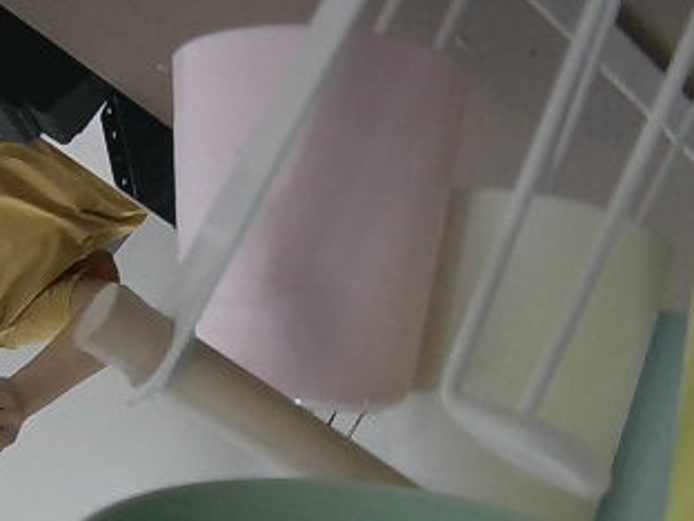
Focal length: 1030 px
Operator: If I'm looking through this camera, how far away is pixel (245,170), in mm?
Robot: 199
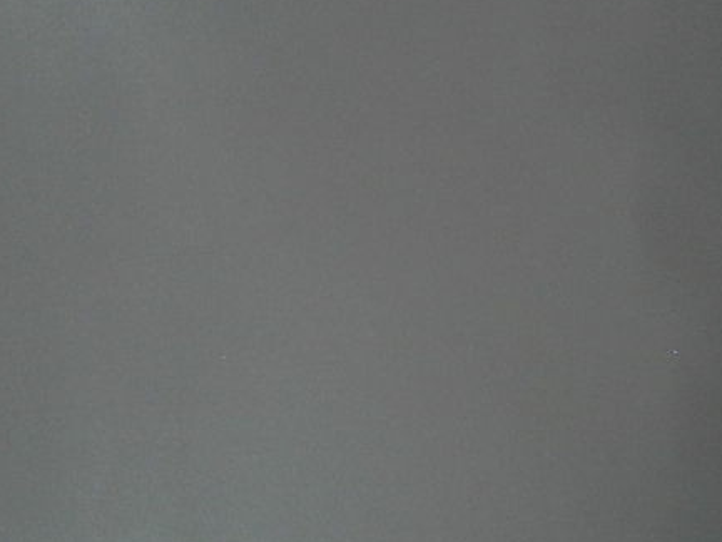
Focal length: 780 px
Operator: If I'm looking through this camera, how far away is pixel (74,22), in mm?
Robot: 371
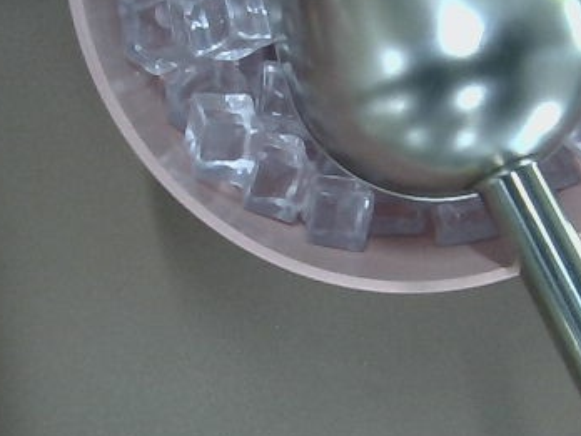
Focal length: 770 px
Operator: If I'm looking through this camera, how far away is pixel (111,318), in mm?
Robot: 313
